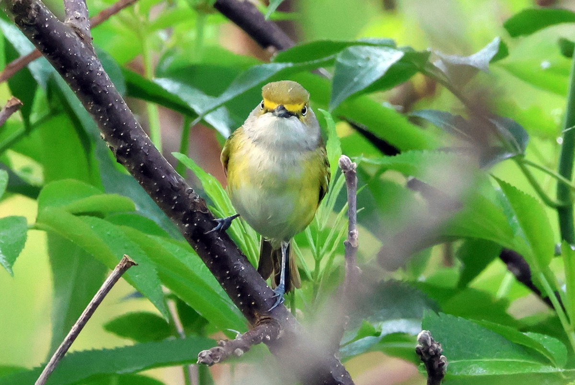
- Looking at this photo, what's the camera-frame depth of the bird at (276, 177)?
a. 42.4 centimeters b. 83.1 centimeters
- a.
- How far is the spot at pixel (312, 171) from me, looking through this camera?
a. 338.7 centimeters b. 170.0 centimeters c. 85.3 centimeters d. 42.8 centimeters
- d.
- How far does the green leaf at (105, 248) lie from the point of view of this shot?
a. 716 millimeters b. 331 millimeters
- b.
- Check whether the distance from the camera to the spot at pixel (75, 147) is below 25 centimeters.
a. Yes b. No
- b.
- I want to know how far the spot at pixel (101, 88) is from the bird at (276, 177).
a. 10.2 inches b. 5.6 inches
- b.
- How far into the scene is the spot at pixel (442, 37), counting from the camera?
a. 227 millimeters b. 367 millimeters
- a.
